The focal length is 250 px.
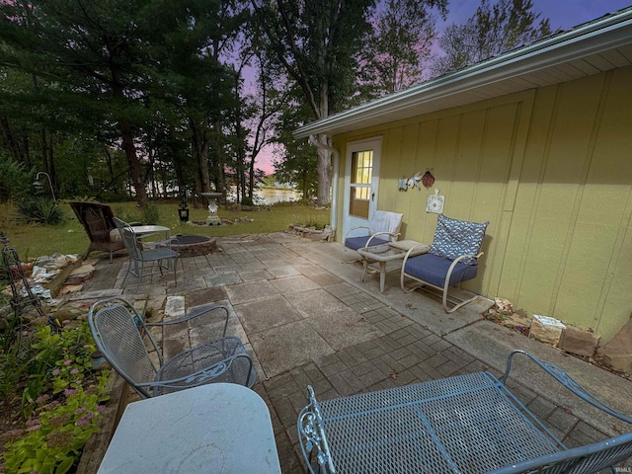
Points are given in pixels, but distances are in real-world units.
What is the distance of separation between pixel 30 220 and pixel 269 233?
641 centimetres

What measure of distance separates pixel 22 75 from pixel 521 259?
19765 mm

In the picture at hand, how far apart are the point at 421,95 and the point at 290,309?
2.85 metres

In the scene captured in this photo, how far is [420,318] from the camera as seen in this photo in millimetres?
2697

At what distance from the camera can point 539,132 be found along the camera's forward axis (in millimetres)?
2607

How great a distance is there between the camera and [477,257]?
2947 millimetres

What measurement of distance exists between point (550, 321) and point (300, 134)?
4.80 m

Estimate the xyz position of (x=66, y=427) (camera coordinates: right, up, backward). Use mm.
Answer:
(-1071, -816, -1063)

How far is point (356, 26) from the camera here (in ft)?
31.0

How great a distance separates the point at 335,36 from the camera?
9.38 metres

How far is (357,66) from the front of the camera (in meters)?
10.5

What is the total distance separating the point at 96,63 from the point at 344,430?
465 inches

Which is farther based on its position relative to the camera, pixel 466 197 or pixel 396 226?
pixel 396 226

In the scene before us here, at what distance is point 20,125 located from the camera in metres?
11.3

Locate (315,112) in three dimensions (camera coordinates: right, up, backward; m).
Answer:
(-0.02, 5.10, -10.10)

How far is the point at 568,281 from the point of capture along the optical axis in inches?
98.5

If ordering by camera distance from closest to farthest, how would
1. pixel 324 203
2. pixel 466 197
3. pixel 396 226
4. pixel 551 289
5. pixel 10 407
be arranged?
1. pixel 10 407
2. pixel 551 289
3. pixel 466 197
4. pixel 396 226
5. pixel 324 203

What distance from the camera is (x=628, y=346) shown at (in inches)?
79.4

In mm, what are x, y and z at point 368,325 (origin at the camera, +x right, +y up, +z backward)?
(545, -912, -2557)

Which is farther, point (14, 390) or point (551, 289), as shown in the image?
point (551, 289)

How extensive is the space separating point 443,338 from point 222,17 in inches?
533

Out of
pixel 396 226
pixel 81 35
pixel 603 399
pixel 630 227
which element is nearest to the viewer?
pixel 603 399

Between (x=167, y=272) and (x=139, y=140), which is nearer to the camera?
(x=167, y=272)
